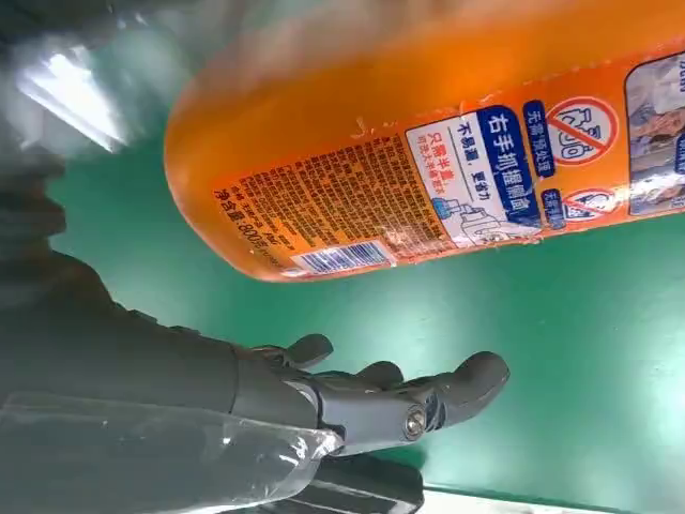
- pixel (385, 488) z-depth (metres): 0.64
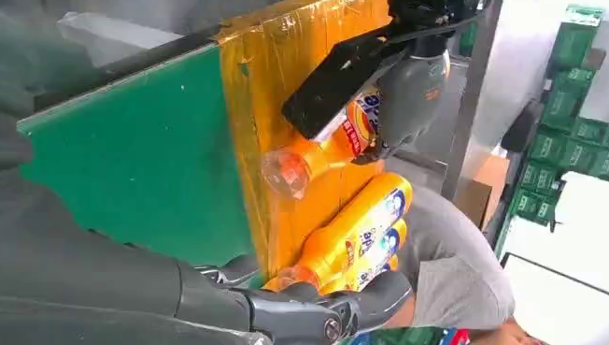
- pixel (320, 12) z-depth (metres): 0.46
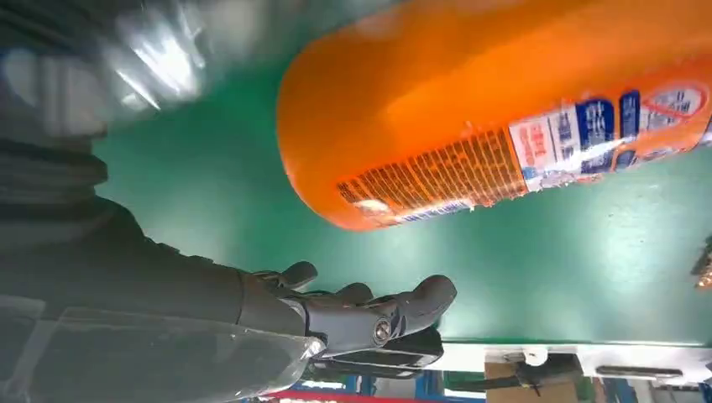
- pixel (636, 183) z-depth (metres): 0.24
